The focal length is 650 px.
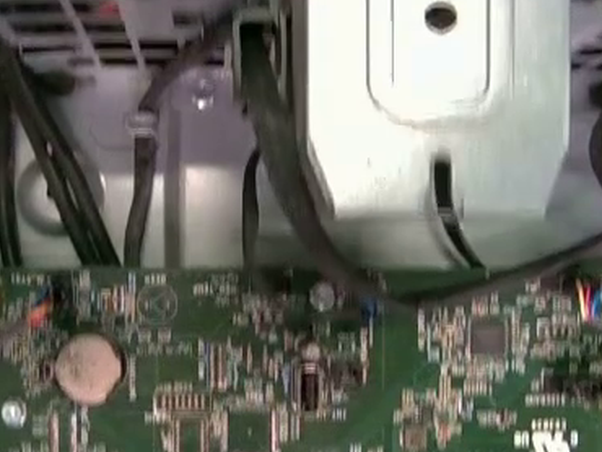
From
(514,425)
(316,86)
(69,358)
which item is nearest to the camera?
(316,86)

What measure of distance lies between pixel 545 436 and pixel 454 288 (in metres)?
0.06

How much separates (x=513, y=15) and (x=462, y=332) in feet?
0.35

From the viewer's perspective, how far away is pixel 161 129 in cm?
21.1

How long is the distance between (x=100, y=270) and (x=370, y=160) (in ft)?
0.35

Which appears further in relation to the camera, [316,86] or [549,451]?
[549,451]

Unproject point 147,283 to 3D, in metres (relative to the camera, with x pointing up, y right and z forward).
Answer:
(-0.018, -0.047, 0.193)

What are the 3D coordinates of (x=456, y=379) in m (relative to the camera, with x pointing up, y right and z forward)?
(-0.048, 0.048, 0.204)

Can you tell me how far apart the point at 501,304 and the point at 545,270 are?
17 mm

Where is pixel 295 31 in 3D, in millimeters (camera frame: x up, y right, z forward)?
(38, -2, 132)

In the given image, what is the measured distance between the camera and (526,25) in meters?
0.13

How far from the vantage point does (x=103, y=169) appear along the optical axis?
20.9 centimetres

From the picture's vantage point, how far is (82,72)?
20.4cm

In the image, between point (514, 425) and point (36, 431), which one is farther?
point (514, 425)

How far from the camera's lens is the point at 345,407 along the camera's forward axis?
0.650 ft

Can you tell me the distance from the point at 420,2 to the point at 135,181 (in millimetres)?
116

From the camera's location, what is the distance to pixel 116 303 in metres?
0.19

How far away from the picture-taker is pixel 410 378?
0.20 m

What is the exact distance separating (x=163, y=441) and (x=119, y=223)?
0.235 feet

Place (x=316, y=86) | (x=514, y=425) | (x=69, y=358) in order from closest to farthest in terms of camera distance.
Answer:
(x=316, y=86) → (x=69, y=358) → (x=514, y=425)

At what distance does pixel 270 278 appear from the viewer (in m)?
0.20

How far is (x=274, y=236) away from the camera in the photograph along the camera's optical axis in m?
0.21

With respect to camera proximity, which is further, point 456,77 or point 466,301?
point 466,301
